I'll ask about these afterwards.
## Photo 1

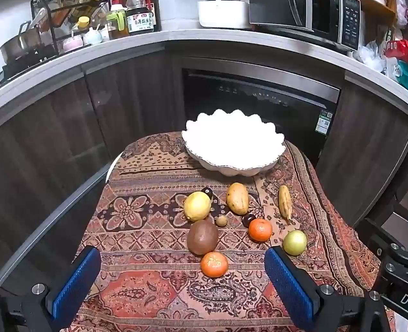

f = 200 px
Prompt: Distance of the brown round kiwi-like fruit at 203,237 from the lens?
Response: Approximately 32.5 cm.

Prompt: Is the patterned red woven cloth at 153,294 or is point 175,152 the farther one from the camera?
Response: That would be point 175,152.

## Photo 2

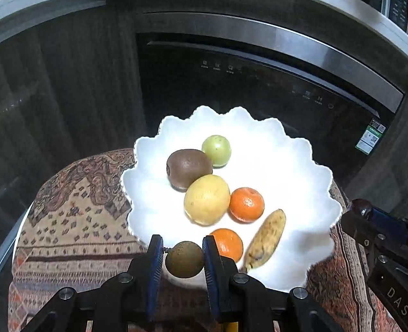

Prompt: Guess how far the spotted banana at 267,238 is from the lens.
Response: Close to 21.7 cm.

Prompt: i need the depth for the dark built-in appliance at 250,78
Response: Roughly 37.4 cm.

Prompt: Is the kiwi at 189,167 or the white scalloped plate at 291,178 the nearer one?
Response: The kiwi.

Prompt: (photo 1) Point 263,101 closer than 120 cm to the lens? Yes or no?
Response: Yes

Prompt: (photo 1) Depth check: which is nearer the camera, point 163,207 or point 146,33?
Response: Looks like point 163,207.

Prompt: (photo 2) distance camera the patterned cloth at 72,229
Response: Somewhere near 22.6 cm.

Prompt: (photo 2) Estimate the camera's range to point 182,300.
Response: 18.8 cm from the camera.

